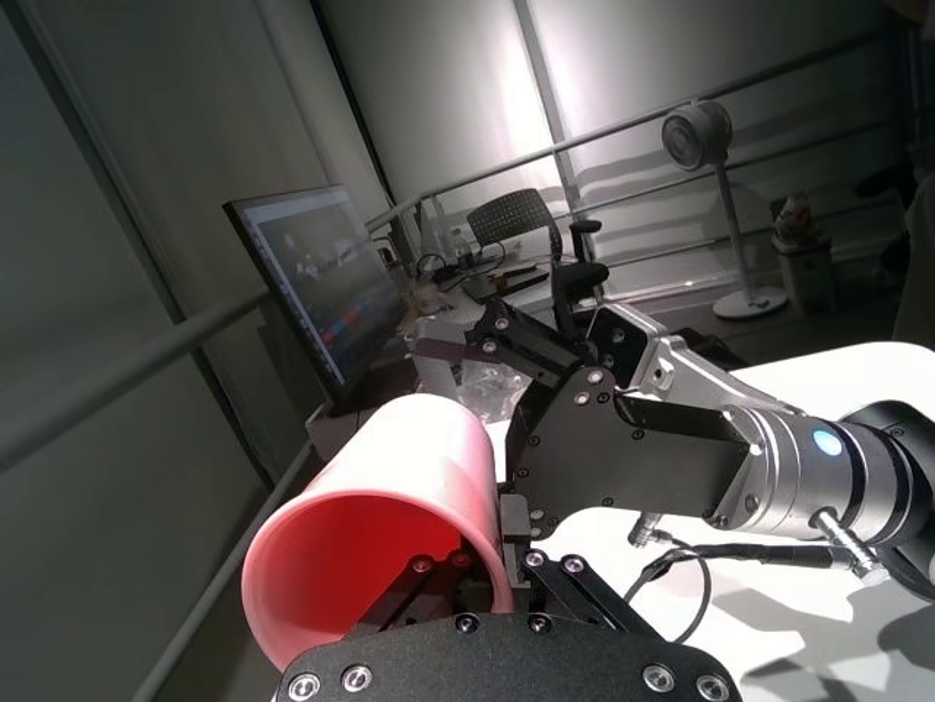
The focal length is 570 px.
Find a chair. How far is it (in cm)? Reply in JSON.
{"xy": [512, 225], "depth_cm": 288.3}
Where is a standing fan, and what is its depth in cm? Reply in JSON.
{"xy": [699, 141], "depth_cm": 243.3}
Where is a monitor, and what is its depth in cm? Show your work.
Location: (313, 285)
Opposite edges: (282, 195), (374, 358)
Size in the image = √((374 - 282)² + (358 - 195)²) = 187 px
True size ≈ 37.5 cm
Distance = focal length · true size / size in the image = 570 · 37.5 / 187 = 114.3 cm
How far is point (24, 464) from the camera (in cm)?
82.6
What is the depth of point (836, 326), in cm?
239.1
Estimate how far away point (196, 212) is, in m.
1.449
